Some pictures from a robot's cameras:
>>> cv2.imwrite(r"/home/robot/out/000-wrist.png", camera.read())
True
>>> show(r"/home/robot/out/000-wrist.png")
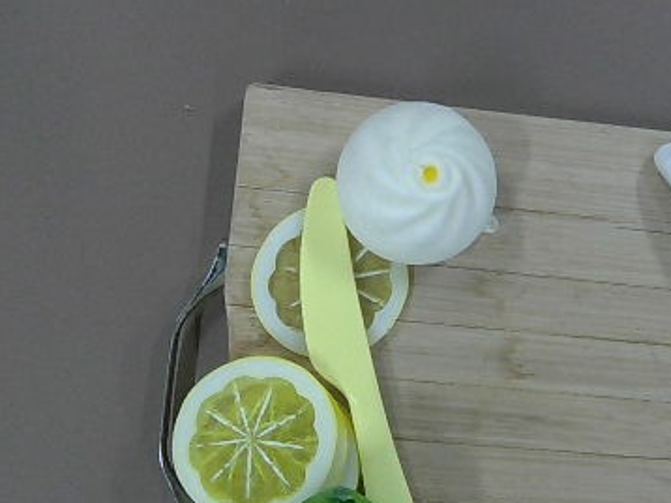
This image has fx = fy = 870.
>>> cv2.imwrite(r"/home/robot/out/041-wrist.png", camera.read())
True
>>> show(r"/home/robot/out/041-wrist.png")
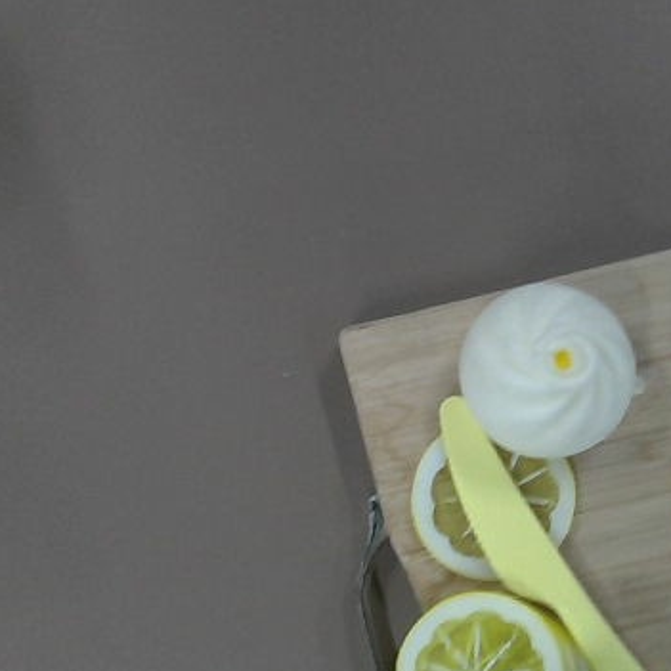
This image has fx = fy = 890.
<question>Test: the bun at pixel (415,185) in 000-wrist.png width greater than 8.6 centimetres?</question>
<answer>No</answer>
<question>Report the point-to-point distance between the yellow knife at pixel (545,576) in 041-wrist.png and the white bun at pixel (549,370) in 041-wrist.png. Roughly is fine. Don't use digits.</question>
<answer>Eight centimetres</answer>
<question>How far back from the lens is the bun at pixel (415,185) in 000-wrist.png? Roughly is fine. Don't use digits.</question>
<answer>Thirty centimetres</answer>
